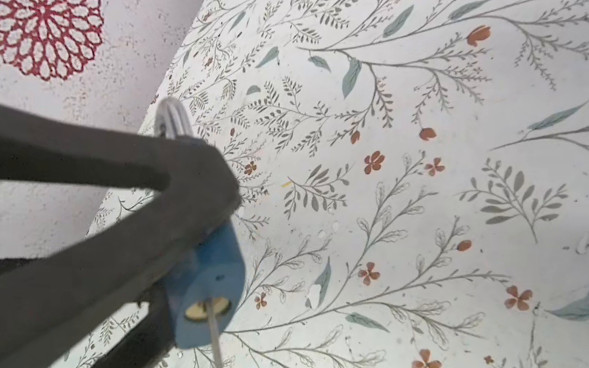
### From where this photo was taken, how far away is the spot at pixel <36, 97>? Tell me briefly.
Roughly 58.8 centimetres.

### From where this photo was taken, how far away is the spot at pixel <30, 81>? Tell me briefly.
Roughly 58.2 centimetres.

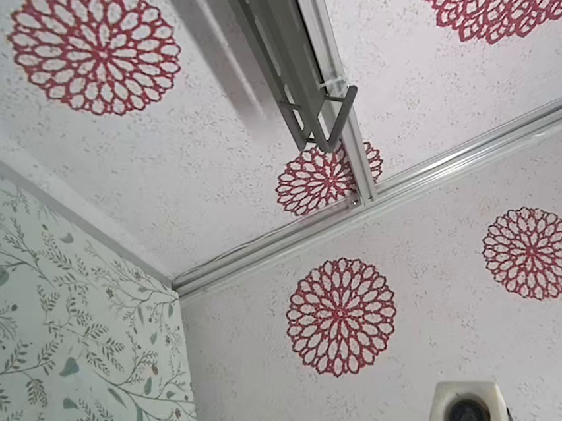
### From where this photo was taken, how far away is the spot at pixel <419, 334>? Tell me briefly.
Roughly 73.6 centimetres.

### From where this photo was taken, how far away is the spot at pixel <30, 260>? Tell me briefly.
Roughly 56.8 centimetres.

